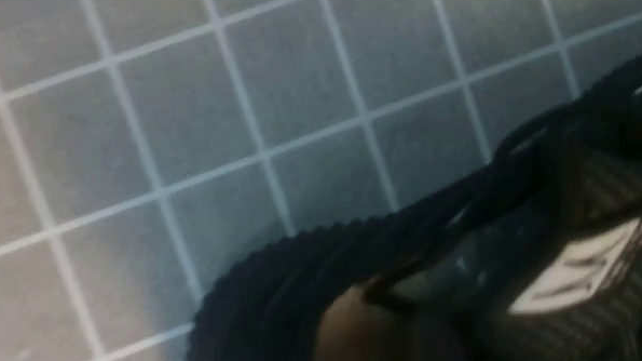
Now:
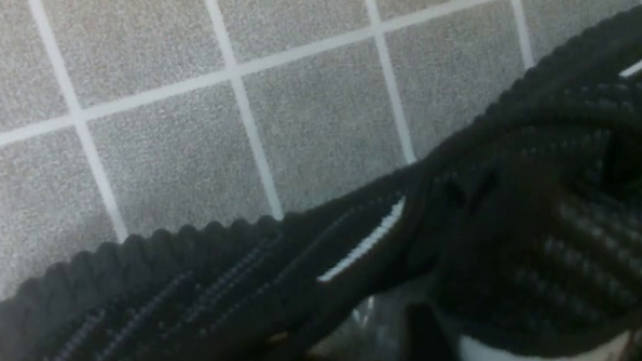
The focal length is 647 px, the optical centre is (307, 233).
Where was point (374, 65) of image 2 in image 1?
[463, 106]
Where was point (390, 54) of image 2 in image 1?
[474, 97]
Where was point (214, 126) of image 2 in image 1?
[352, 155]
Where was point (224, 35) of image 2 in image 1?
[358, 93]
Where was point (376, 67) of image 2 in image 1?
[464, 107]
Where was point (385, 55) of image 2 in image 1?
[471, 98]
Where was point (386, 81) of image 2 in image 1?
[472, 116]
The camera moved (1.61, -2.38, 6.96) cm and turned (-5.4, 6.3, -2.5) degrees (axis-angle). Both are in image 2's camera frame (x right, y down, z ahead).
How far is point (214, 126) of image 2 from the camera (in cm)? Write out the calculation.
Same point in image 1: (352, 155)
Lens distortion: small
Corrected for the turn = (352, 155) rotated by (5.4, -6.3, 2.5) degrees = (286, 93)
Shift in x = 286 - 214 = 72 px
Pixels from centre = 286 - 307 = -21 px
Depth = (focal length × move right - pixels from centre × move ahead) / shift = (647 × 1.61 - (-21) × 6.96) / 72 = (1041.67 - (-146.16)) / 72 = 1187.83 / 72 = 16.5 cm
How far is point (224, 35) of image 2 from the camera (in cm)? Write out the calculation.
Same point in image 1: (358, 93)
Lens distortion: small
Corrected for the turn = (358, 93) rotated by (5.4, -6.3, 2.5) degrees = (295, 29)
Shift in x = 295 - 224 = 71 px
Pixels from centre = 295 - 307 = -12 px
Depth = (focal length × move right - pixels from centre × move ahead) / shift = (647 × 1.61 - (-12) × 6.96) / 71 = (1041.67 - (-83.52)) / 71 = 1125.19 / 71 = 15.8 cm
